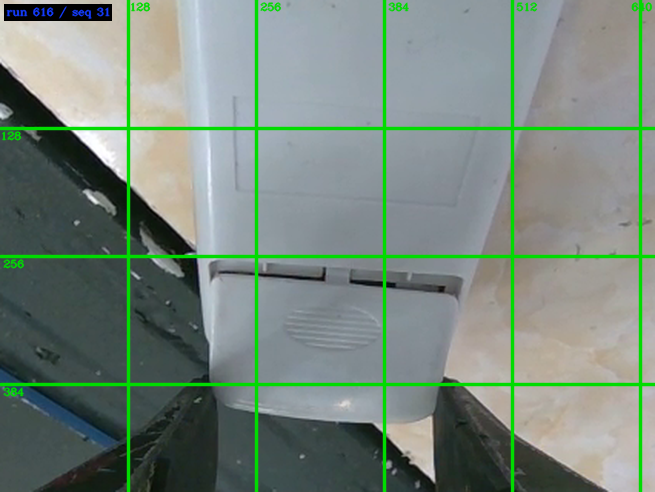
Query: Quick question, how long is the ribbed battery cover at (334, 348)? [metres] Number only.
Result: 0.047
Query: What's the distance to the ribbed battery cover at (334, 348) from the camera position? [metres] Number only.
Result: 0.135
